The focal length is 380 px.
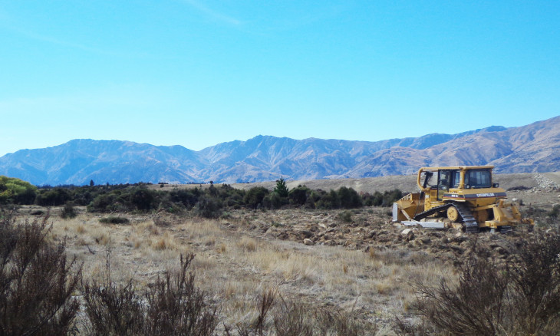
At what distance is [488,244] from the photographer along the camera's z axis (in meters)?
12.0

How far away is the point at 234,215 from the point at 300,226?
313 inches

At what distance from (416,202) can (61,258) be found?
54.4 feet

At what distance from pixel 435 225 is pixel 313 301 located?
10.7 meters

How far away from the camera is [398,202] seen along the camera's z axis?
18.7 metres

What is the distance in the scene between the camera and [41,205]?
30.5 meters

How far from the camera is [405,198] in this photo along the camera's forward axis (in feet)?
61.8

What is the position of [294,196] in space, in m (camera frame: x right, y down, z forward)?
(1.39, 2.75, 37.34)

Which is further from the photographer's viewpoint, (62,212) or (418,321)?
(62,212)

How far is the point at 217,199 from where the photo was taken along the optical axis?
106 feet

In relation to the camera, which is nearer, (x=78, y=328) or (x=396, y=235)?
(x=78, y=328)

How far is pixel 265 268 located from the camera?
934 cm

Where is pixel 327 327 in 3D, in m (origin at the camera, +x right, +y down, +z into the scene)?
(0.57, 1.89, 4.51)

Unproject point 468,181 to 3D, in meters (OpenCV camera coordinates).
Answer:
(7.58, 0.54, 15.34)

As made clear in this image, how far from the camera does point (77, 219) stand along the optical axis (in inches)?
741

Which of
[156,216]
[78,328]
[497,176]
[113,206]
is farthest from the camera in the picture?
[497,176]

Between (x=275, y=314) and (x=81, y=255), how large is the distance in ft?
22.8

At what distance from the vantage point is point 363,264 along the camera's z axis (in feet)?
33.5

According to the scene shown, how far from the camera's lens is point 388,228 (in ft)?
55.3

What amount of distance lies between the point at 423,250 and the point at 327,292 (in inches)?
245

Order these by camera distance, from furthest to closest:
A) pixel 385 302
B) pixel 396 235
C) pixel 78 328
pixel 396 235 > pixel 385 302 > pixel 78 328

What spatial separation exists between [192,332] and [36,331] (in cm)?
127

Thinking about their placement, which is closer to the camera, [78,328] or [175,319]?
[175,319]
